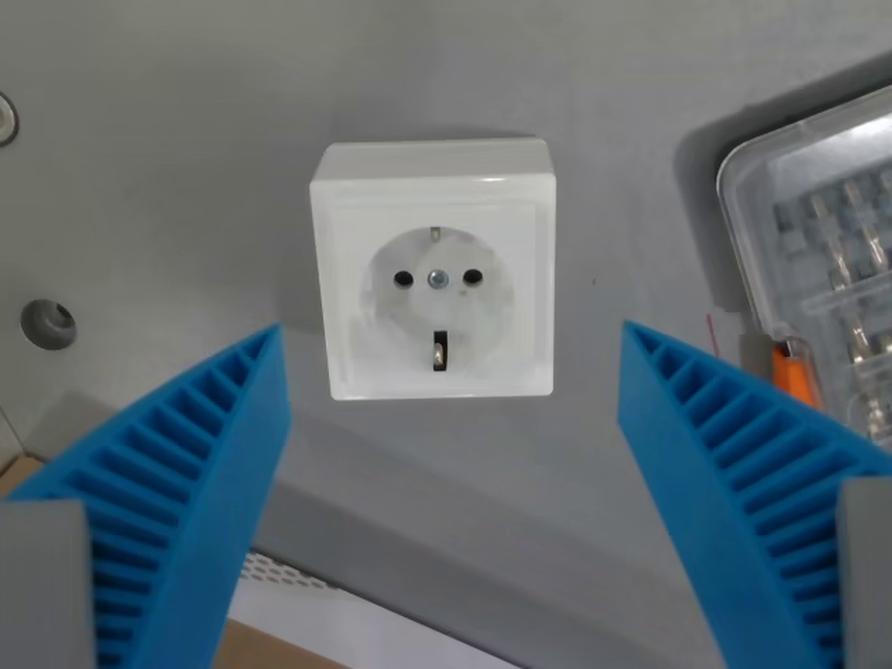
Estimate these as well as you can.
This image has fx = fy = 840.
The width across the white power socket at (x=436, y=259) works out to 60 mm.
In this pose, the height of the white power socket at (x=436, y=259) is 50 mm.
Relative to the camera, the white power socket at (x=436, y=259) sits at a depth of 229 mm.
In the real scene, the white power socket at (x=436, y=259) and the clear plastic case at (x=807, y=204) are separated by 107 mm, point to point.
